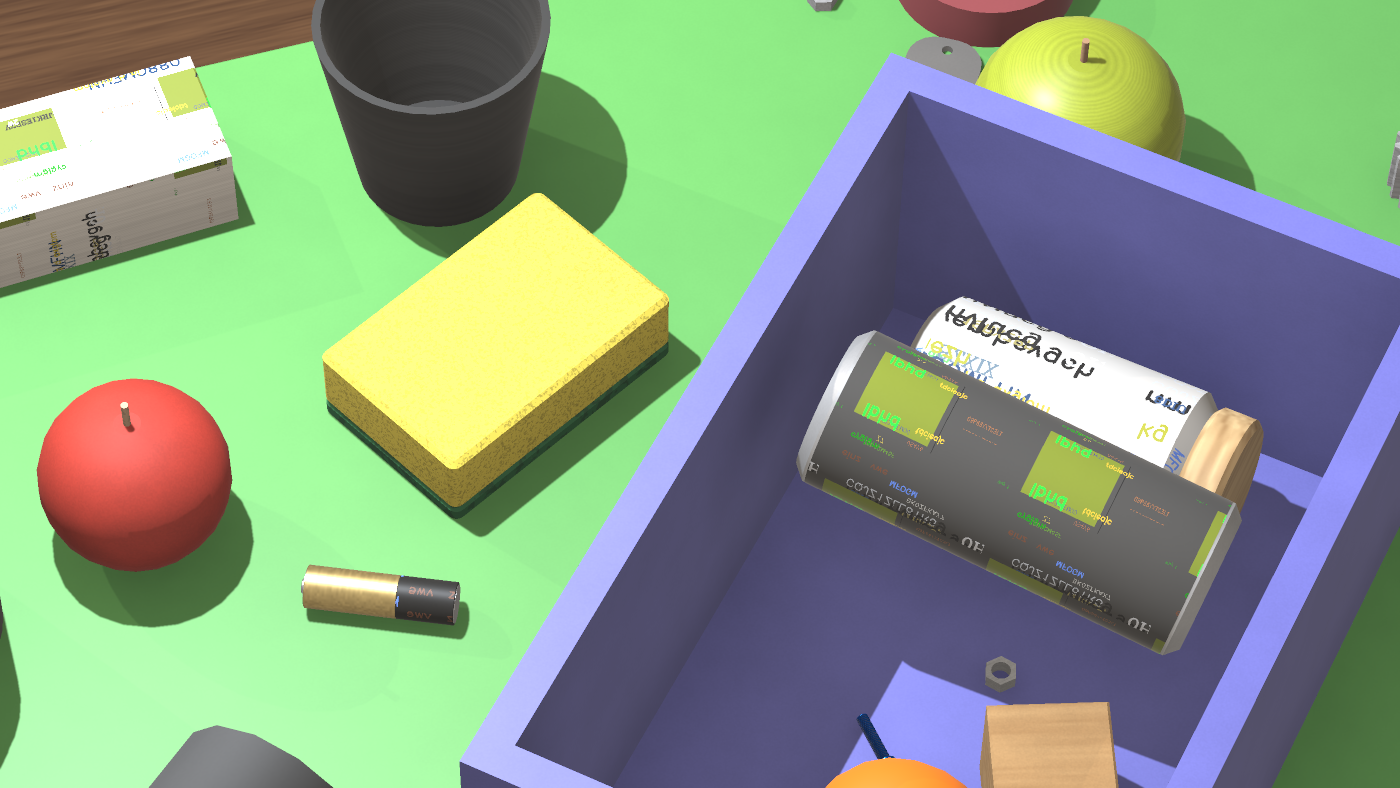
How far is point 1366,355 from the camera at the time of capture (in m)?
1.530

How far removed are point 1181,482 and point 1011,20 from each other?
0.264 m

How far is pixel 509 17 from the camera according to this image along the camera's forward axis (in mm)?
1638

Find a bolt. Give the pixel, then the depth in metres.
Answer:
(872, 737), 1.523 metres

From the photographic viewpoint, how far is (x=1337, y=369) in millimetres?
1542

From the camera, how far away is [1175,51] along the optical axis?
1702mm

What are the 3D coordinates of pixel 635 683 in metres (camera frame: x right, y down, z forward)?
(-0.020, 0.091, 1.494)

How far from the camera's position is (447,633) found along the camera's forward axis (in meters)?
1.554

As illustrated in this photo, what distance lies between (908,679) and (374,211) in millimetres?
265

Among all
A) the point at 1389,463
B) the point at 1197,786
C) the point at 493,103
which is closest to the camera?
the point at 1197,786

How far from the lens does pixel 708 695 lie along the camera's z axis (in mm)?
1538

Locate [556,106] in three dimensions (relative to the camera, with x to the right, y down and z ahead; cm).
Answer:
(-5.1, -10.2, 168.4)

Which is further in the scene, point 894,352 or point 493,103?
point 493,103

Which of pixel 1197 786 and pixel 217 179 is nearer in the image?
pixel 1197 786

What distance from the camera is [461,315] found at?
62.59 inches

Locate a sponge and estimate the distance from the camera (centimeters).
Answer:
[496,354], 158.0 centimeters

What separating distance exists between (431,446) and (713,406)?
135mm

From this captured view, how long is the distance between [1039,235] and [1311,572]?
18.5 centimetres

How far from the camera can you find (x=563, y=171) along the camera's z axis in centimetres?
166.7
